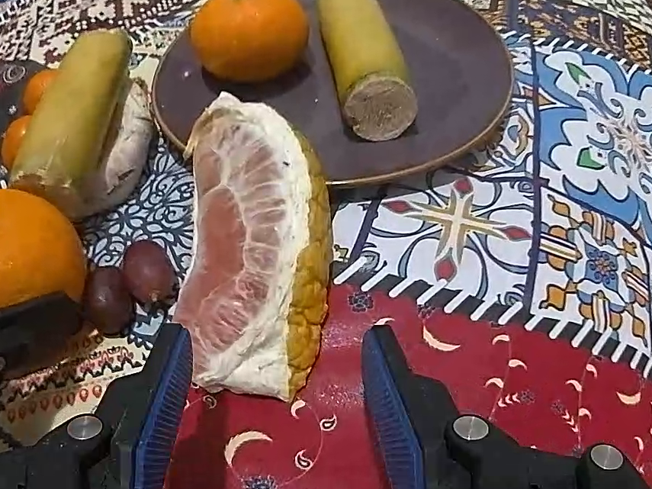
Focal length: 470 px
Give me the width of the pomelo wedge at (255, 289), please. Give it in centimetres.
5.1 centimetres
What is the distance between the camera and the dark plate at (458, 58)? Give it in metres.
0.235 metres
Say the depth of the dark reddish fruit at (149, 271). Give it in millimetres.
167 millimetres
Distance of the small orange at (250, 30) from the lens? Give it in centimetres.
22.4 centimetres
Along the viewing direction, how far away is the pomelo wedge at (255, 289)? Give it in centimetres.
15.0 centimetres
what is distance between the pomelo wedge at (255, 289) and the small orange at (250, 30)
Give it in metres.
0.140 metres
